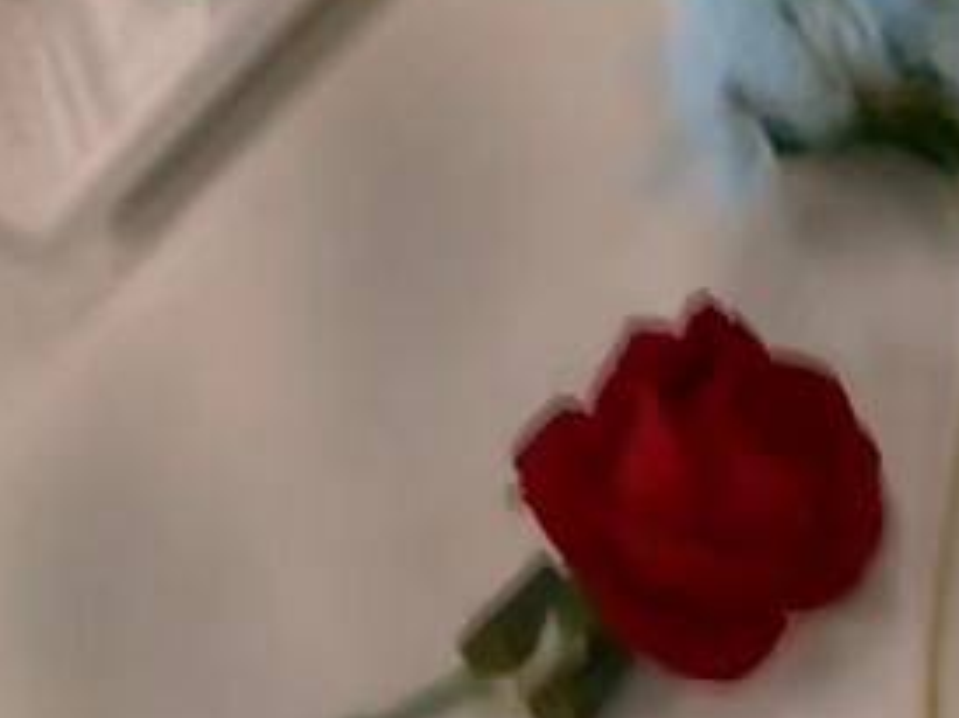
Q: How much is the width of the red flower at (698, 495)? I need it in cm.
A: I'd put it at 8.6 centimetres.
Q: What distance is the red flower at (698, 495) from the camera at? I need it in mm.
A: It's 339 millimetres away.
